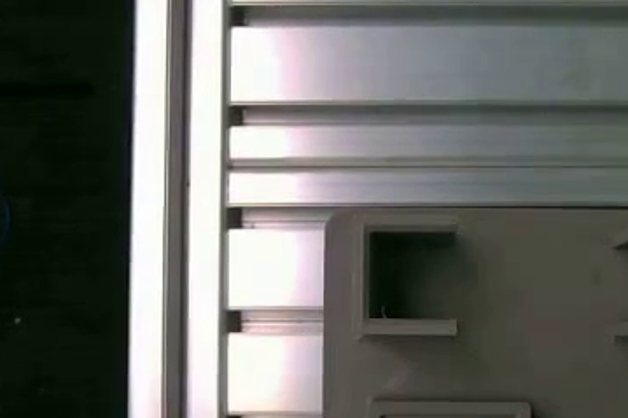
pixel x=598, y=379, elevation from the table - 0.00 meters
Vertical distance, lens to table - 0.26 meters
